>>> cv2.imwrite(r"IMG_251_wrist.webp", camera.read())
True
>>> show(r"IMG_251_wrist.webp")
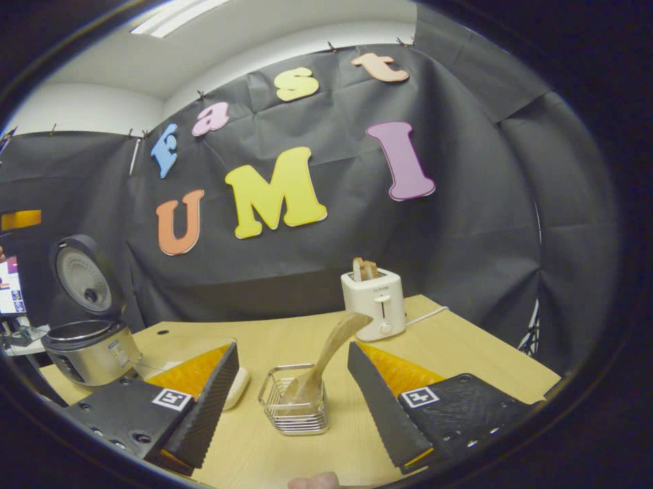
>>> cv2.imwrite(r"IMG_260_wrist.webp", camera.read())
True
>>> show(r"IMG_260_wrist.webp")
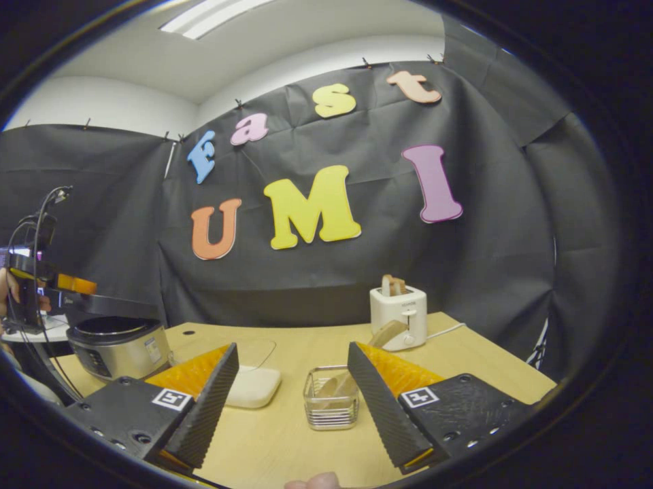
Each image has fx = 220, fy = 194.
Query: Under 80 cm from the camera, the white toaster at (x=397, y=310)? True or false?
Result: true
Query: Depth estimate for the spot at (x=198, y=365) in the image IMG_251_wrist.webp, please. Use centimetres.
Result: 9.0
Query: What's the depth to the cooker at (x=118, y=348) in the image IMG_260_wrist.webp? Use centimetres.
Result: 22.8
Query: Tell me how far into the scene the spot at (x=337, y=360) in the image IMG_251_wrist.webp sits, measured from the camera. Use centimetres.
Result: 40.3
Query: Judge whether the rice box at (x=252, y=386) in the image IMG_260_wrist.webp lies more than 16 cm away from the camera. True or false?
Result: true
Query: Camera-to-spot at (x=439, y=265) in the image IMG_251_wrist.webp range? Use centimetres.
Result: 65.9
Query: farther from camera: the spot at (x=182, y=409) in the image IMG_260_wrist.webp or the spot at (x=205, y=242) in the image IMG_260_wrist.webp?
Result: spot at (x=205, y=242) in the image IMG_260_wrist.webp
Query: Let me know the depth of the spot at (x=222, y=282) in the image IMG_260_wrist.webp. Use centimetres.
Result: 87.4
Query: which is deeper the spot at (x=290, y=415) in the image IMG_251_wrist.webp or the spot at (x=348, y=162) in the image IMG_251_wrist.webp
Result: spot at (x=348, y=162) in the image IMG_251_wrist.webp
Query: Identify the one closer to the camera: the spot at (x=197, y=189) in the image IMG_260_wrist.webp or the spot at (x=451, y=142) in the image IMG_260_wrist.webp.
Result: spot at (x=451, y=142) in the image IMG_260_wrist.webp
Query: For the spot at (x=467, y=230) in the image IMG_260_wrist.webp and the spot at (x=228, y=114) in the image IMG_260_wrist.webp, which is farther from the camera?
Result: spot at (x=228, y=114) in the image IMG_260_wrist.webp
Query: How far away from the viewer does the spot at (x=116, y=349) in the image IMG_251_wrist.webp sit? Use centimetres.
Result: 23.9
